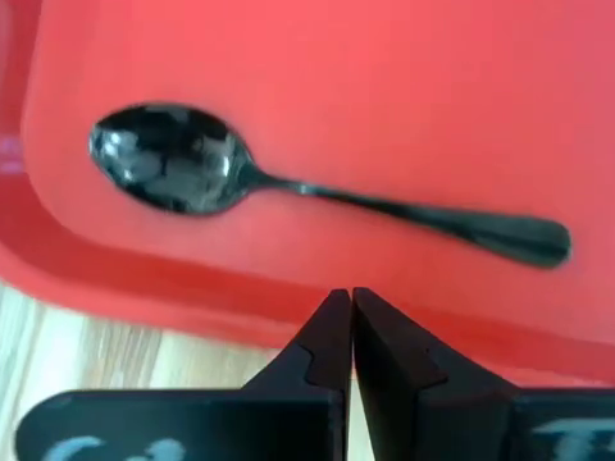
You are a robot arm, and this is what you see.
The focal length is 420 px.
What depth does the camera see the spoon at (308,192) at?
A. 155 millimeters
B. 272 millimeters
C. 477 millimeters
A
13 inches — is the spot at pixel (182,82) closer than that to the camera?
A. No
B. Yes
B
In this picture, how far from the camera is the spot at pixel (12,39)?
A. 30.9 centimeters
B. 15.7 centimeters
B
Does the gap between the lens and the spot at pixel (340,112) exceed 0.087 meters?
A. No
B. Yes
B
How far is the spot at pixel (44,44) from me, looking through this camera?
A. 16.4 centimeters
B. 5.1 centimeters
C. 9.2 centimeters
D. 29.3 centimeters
A
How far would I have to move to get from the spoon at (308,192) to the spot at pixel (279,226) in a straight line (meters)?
0.017 meters
